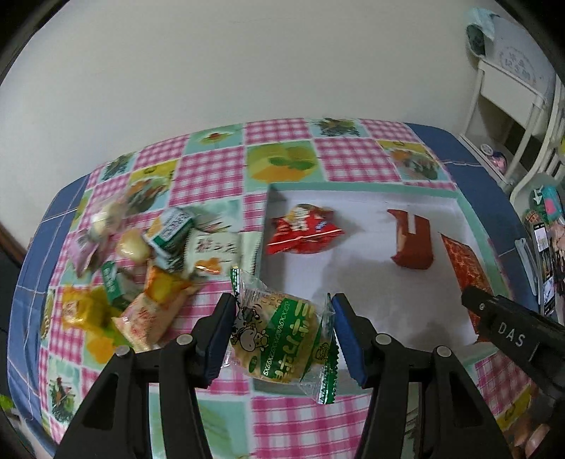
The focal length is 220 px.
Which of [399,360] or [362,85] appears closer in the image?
[399,360]

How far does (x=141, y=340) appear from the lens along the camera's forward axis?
161mm

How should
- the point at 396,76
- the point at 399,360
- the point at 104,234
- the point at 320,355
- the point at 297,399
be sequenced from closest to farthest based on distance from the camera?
the point at 399,360 → the point at 320,355 → the point at 297,399 → the point at 104,234 → the point at 396,76

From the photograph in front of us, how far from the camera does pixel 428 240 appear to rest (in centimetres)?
20.6

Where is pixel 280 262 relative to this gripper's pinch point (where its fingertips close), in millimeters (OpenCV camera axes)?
(0, -14, 104)

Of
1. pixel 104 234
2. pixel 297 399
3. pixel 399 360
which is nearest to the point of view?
pixel 399 360

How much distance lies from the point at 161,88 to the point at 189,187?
249 mm

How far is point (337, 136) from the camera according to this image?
0.36 m

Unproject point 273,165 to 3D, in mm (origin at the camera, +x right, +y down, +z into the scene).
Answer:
(-12, -120, 324)

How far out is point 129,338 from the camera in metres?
0.17

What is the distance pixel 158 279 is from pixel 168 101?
377mm

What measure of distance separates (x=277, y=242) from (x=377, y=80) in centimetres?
43.7

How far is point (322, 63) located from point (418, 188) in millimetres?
308

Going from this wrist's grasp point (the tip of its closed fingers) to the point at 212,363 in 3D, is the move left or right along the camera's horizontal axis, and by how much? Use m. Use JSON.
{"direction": "left", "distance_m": 0.025}

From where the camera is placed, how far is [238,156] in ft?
1.13

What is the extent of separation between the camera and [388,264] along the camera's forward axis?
22.2cm

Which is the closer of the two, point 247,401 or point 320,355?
point 320,355

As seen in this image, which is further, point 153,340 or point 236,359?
point 153,340

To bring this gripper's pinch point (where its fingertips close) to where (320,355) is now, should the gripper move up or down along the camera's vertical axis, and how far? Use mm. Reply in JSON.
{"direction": "down", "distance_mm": 21}

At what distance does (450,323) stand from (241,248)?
254 mm

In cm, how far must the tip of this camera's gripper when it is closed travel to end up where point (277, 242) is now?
8.1

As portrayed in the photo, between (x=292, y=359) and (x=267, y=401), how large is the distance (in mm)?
111

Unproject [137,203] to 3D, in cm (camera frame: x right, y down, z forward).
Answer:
(-24.8, -6.7, 31.1)

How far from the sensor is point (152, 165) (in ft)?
1.17

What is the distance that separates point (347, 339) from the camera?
0.08 meters

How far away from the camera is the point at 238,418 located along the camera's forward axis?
0.488 ft

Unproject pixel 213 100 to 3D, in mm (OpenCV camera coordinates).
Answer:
(-138, -289, 357)
